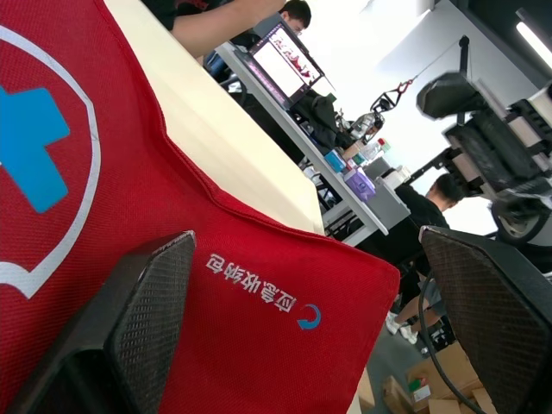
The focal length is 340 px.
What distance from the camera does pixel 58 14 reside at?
95 millimetres

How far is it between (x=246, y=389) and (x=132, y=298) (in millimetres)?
55

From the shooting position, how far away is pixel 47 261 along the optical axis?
0.075 m

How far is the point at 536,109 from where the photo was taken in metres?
0.201

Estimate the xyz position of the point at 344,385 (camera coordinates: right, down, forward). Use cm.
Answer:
(2.1, 5.6, 10.8)

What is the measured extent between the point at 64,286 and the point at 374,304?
0.097 meters

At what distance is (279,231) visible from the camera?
12.8cm

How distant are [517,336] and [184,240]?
0.076m

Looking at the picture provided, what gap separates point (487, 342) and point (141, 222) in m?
0.099

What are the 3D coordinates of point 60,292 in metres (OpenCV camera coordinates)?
(-0.050, 0.019, 0.077)

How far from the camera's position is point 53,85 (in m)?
0.088

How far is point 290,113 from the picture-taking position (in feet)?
3.491

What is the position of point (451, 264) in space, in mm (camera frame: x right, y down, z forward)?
(44, 14, 87)

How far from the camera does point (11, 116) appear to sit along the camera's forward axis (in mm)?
74

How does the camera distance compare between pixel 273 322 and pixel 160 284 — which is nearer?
pixel 160 284

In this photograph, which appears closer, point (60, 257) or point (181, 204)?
point (60, 257)

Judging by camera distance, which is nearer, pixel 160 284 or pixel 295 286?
pixel 160 284

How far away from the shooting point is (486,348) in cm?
7.3

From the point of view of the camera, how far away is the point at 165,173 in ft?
0.415

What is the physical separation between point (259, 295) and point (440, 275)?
5.6 cm
